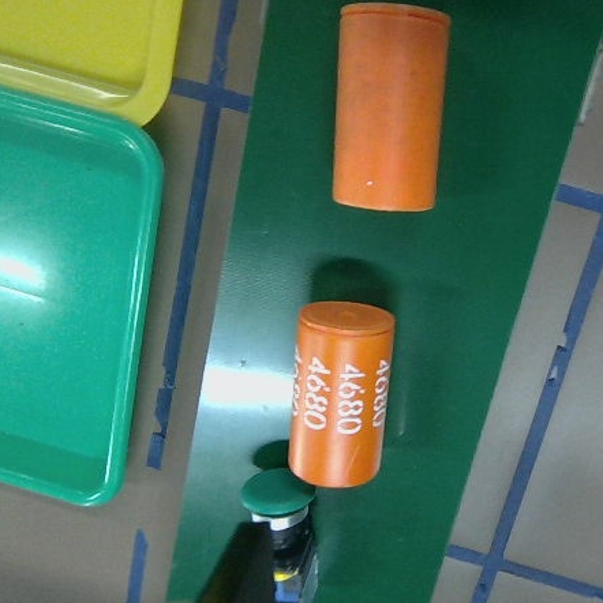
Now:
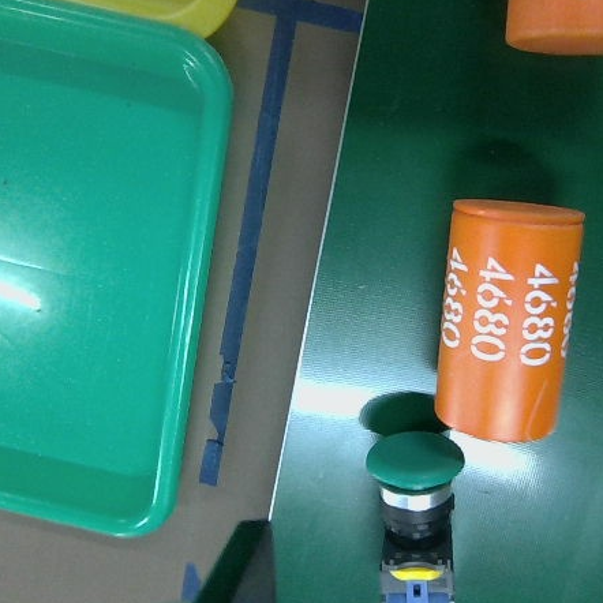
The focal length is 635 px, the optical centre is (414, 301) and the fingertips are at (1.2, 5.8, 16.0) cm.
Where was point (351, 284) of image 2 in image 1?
[237, 345]
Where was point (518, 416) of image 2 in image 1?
[338, 469]
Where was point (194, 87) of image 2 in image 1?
[135, 161]
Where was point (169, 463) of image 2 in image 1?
[118, 452]
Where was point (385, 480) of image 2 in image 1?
[252, 508]
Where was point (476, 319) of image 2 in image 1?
[306, 399]
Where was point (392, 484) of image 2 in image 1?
[256, 511]
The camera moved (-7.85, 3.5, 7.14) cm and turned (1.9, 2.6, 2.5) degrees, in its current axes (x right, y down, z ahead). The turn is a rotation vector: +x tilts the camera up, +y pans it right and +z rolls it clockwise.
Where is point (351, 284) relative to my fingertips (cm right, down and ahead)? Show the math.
Match in image 1: (237, 345)
Lens distortion: small
Corrected for the turn = (237, 345) rotated by (-1.9, -2.6, -2.5) degrees = (208, 375)
Shift in x = 208 - 351 = -143 px
Pixels from centre = 208 - 414 = -206 px
Depth = (focal length · move right - pixels from centre · move ahead) / shift = (635 · (-7.85) - (-206) · 7.14) / (-143) = (-4984.75 - (-1470.84)) / (-143) = -3513.91 / (-143) = 24.6 cm
Right of the camera = (x - centre x) · depth / focal length = (351 - 414) · 24.6 / 635 = -2.4 cm
Down from the camera = (y - centre y) · depth / focal length = (284 - 301) · 24.6 / 635 = -0.7 cm
From the fingertips = (right, down, depth) - fingertips = (-2.4, -0.7, 24.6) - (1.2, 5.8, 16.0) = (-3.6, -6.5, 8.6) cm
Between the fingers? no
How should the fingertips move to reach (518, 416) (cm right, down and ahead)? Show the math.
Match in image 1: (338, 469)
Lens distortion: small
Corrected for the turn = (338, 469) rotated by (-1.9, -2.6, -2.5) degrees = (316, 497)
Shift in x = 316 - 518 = -202 px
Pixels from centre = 316 - 414 = -98 px
Depth = (focal length · move right - pixels from centre · move ahead) / shift = (635 · (-7.85) - (-98) · 7.14) / (-202) = (-4984.75 - (-699.72)) / (-202) = -4285.03 / (-202) = 21.2 cm
Right of the camera = (x - centre x) · depth / focal length = (518 - 414) · 21.2 / 635 = 3.5 cm
Down from the camera = (y - centre y) · depth / focal length = (416 - 301) · 21.2 / 635 = 3.8 cm
From the fingertips = (right, down, depth) - fingertips = (3.5, 3.8, 21.2) - (1.2, 5.8, 16.0) = (2.3, -2.0, 5.2) cm
Between the fingers? no
